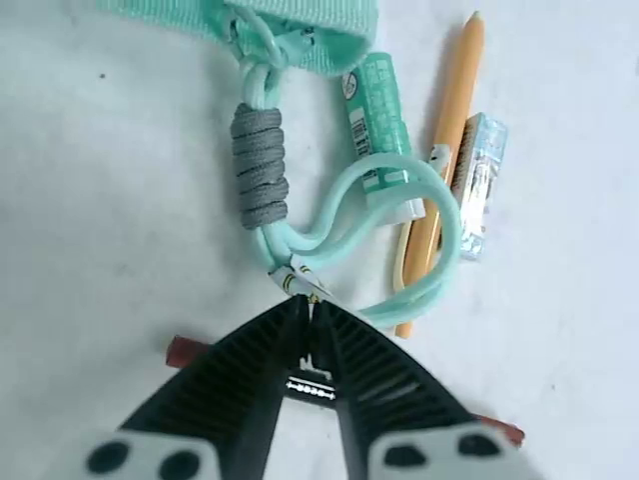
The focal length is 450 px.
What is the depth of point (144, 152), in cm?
13.4
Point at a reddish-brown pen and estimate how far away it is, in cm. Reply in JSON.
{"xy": [184, 350], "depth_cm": 12.8}
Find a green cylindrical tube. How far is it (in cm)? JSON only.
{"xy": [378, 121], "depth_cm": 14.9}
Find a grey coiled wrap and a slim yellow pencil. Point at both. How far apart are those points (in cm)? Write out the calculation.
Grey coiled wrap: pixel (261, 164), depth: about 12.7 cm
Slim yellow pencil: pixel (448, 150), depth: about 17.3 cm
Offset across the image: about 6.6 cm
Depth offset = 17.3 - 12.7 = 4.6 cm
Distance = sqrt(offset across the image^2 + depth offset^2) = sqrt(6.6^2 + 4.6^2) = 8.0 cm
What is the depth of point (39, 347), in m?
0.12
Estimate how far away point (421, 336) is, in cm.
17.4
